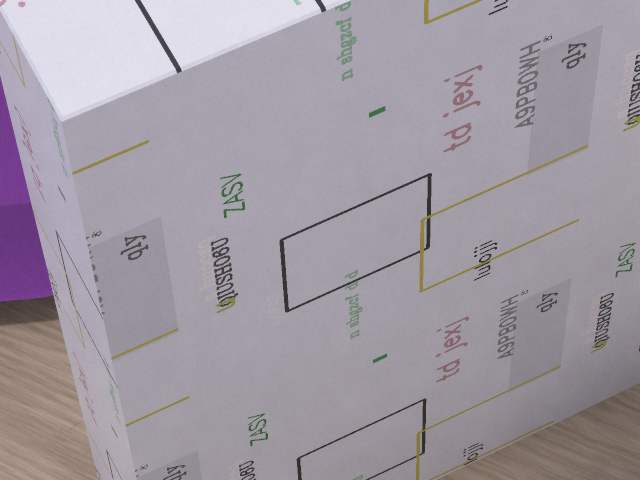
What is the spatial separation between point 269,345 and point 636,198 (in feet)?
0.430

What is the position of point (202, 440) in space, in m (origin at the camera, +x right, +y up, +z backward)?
(-0.037, -0.063, -0.733)

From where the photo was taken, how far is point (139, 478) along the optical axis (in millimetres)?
733

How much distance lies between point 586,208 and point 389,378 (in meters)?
0.087

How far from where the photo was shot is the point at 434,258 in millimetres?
712

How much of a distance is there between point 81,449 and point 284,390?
14.7cm

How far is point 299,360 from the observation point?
722 mm

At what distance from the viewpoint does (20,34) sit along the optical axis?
22.86 inches

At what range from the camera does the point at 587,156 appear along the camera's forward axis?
0.707m

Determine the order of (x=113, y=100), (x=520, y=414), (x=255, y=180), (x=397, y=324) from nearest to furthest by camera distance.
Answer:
(x=113, y=100) < (x=255, y=180) < (x=397, y=324) < (x=520, y=414)

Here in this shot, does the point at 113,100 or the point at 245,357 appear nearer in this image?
the point at 113,100

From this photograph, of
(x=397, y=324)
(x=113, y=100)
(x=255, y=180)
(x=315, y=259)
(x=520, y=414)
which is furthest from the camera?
(x=520, y=414)

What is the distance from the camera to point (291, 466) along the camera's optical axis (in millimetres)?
778

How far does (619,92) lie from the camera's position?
0.686 m

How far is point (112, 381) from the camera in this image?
687 mm

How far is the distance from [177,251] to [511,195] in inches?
4.65

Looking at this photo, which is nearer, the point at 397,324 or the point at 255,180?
the point at 255,180

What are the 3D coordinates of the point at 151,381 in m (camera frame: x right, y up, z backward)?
(-0.050, -0.042, -0.688)

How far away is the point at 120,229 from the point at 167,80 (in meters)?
0.058

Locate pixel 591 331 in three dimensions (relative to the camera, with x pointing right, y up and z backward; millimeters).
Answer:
(94, -32, -807)

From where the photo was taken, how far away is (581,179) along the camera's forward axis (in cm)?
71.7

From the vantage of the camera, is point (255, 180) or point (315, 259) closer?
point (255, 180)

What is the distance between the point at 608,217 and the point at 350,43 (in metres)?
0.174
